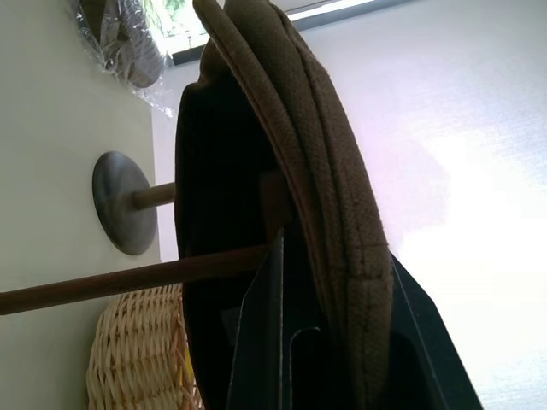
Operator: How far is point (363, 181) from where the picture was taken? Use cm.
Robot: 6.3 cm
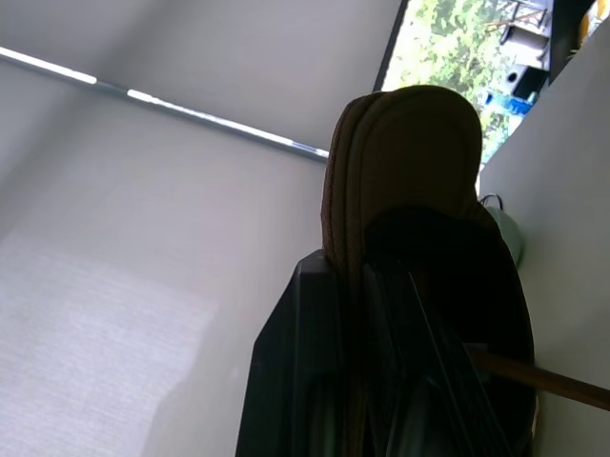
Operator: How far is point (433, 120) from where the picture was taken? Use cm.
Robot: 10.9 cm
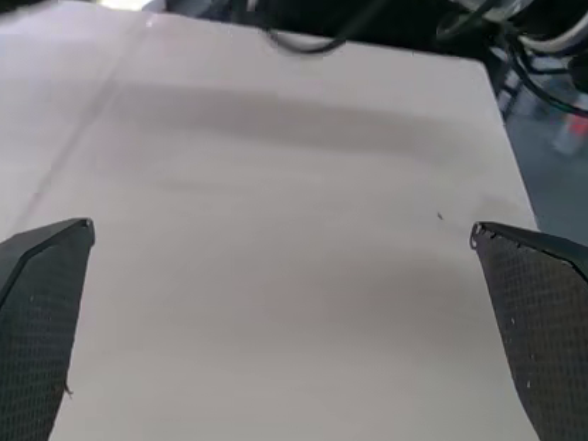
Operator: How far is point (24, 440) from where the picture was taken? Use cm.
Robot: 6.9 cm
